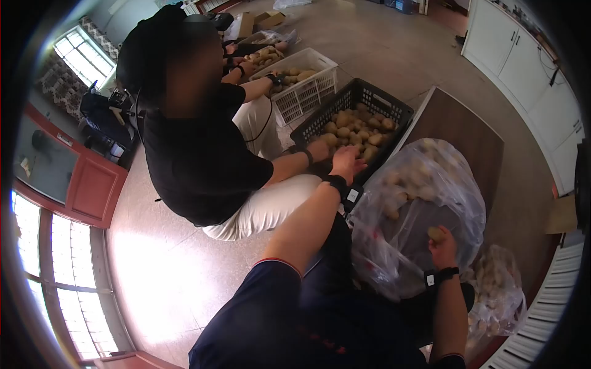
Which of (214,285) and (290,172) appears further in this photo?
(214,285)

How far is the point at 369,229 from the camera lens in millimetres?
573

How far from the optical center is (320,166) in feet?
2.348

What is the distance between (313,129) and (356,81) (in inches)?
14.10

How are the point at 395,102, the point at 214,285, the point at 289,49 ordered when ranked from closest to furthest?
the point at 395,102 < the point at 214,285 < the point at 289,49

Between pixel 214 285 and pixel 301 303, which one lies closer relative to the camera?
pixel 301 303

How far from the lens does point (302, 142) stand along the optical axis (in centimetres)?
87.9

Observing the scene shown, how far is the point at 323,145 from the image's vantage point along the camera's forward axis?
721 millimetres

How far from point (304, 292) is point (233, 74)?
929 millimetres

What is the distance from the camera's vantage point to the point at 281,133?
3.942 ft

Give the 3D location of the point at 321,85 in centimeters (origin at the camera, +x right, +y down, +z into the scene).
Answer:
(12.2, -64.1, 106.6)

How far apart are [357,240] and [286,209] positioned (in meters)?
0.246

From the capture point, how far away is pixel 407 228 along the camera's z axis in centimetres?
59.1

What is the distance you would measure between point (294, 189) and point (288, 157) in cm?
10.5

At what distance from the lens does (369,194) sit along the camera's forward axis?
56.9 cm

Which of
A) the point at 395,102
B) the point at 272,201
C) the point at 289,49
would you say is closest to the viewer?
the point at 272,201

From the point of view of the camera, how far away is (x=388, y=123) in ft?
2.779

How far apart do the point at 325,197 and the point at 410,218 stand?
15.89 inches

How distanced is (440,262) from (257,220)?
0.596 m

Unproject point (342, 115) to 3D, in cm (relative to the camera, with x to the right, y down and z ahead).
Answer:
(18.8, -33.9, 82.7)

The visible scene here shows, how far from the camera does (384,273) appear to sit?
48.6 centimetres

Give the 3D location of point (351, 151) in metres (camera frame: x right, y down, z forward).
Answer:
(0.134, -0.098, 0.500)

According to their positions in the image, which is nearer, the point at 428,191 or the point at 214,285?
the point at 428,191
